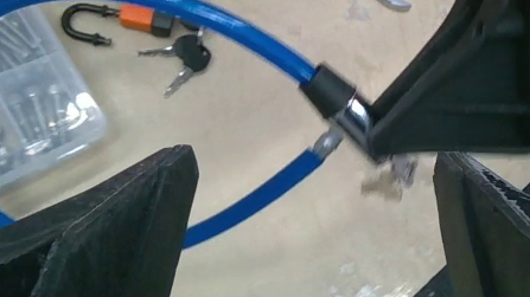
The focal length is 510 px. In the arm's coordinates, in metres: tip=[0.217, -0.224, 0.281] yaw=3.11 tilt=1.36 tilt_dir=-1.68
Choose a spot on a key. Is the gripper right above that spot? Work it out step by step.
Key: at (191, 51)
Spot straight below the gripper: (188, 277)
Gap right in the image ≈ -0.026 m
Gap up in the image ≈ 0.175 m
Image right, in the arm's axes = (cos(yaw), sin(yaw)) = (cos(3.11), sin(3.11)) = (-1.000, 0.032)
Image up, in the arm's axes = (-sin(yaw), cos(yaw)) = (-0.032, -1.000)
Move = gap right * image right + gap up * image up = -0.026 * (-1.000, 0.032) + 0.175 * (-0.032, -1.000) = (0.020, -0.176) m
Target = tip + move = (0.217, -0.224) + (0.020, -0.176) = (0.237, -0.400) m
Length of the move = sqrt(0.020^2 + (-0.176)^2) = 0.177 m
Lined up (within 0.02 m)? 0.177 >= 0.02, so no
